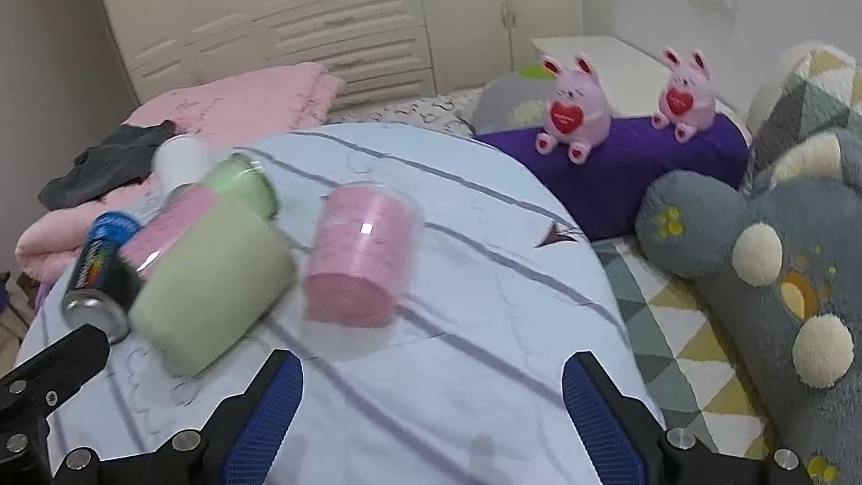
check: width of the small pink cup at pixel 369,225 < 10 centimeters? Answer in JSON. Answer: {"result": true}
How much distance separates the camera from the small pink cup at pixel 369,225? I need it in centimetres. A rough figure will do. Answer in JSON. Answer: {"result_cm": 23}
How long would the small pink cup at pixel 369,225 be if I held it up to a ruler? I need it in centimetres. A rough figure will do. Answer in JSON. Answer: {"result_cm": 9}
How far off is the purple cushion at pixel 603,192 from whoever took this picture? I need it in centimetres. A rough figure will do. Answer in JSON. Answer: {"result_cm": 65}
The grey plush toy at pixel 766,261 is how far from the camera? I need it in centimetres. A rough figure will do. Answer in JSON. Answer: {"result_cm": 43}
